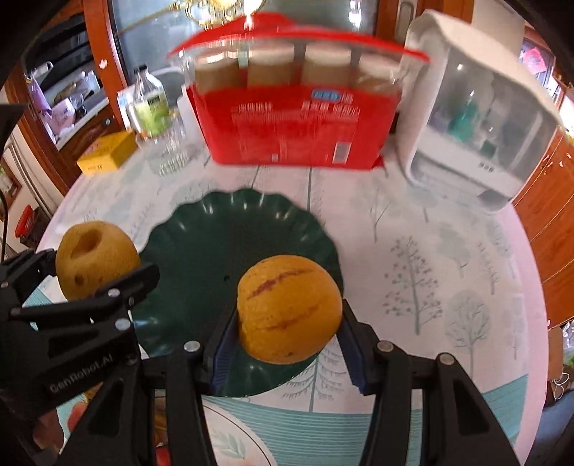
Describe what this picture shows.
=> A black gripper is over a table with a patterned cover, with a round golden-brown item in front of a dark plate and kitchen containers standing behind.
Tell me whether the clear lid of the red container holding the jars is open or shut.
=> The clear lid is shut over the jars.
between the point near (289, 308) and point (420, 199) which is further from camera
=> Point (420, 199)
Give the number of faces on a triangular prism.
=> Five faces
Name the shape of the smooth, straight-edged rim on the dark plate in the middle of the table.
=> The rim isn't straight; it's scalloped.
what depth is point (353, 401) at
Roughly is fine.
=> About 17 cm
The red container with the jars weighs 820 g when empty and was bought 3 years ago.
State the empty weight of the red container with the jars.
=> 820 g
